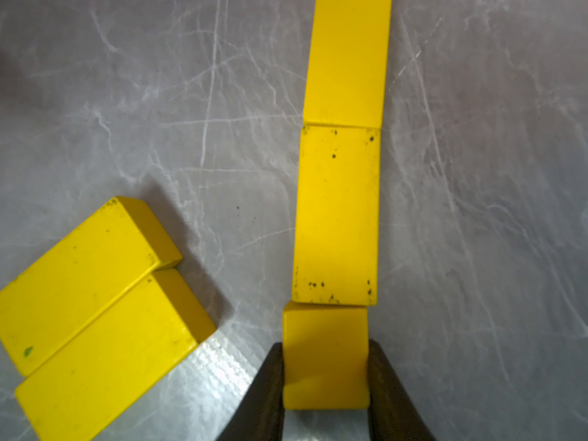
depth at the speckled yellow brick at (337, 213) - 9.1 centimeters
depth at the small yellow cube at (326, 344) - 8.7 centimeters
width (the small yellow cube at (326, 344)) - 3.0 centimeters
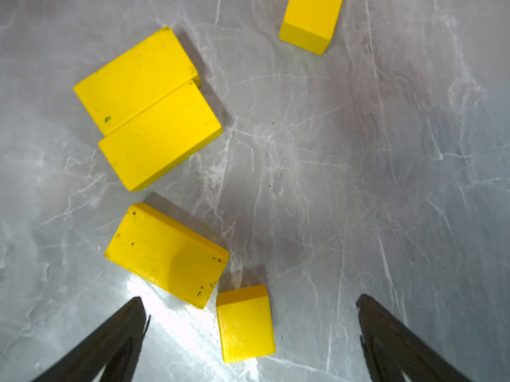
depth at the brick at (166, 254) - 11.6 centimeters
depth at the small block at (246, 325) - 12.0 centimeters
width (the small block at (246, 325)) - 3.0 centimeters
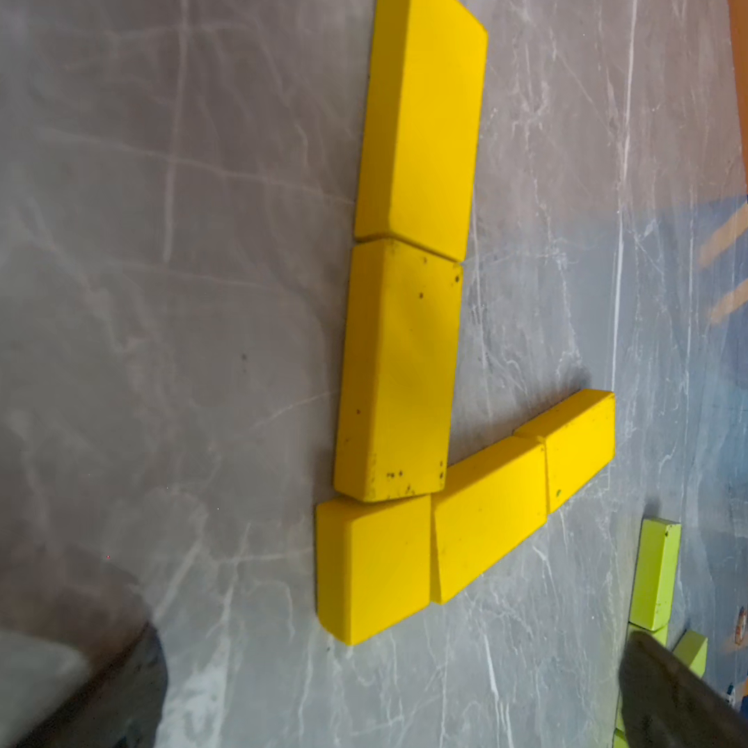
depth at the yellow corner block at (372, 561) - 11.6 centimeters
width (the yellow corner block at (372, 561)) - 3.1 centimeters
